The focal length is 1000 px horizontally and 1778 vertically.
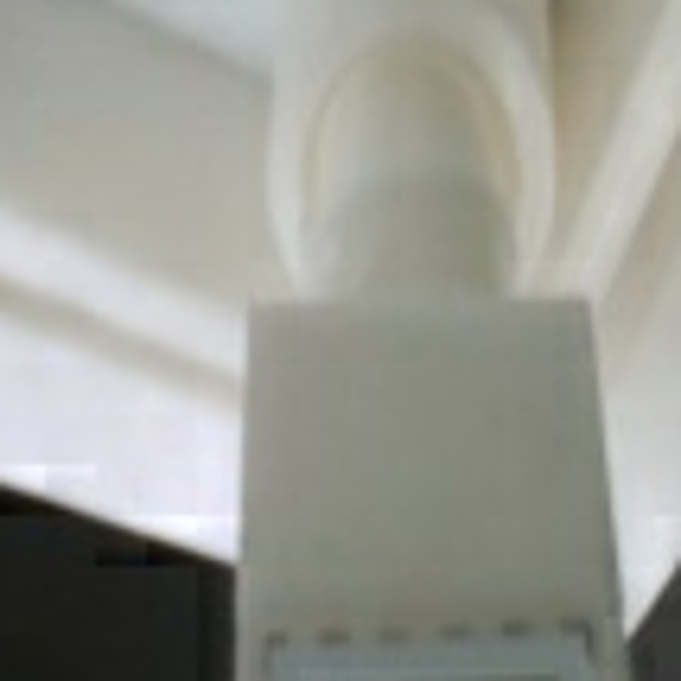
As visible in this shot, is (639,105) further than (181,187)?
No

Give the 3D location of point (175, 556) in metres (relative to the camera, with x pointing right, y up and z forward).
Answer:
(-0.033, -0.024, 0.197)

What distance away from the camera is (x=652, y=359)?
0.125 metres

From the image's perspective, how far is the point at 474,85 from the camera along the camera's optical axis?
0.332ft

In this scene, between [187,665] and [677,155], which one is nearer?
[677,155]

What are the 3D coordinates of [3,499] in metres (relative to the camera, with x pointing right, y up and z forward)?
(-0.064, -0.017, 0.192)

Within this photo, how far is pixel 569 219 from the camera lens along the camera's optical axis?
0.125 metres

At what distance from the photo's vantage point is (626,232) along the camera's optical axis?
0.120m

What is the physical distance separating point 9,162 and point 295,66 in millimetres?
39

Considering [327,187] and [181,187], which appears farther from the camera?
[181,187]

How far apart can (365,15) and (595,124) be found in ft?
0.107

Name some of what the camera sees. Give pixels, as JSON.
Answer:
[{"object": "leg", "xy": [435, 480]}]

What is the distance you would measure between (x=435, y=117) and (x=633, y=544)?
0.062 m

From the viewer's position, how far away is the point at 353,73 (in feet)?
0.354

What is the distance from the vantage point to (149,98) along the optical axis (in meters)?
0.138

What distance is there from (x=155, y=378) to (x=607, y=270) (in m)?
0.058

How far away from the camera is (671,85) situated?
111 millimetres

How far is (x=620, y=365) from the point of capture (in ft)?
0.414
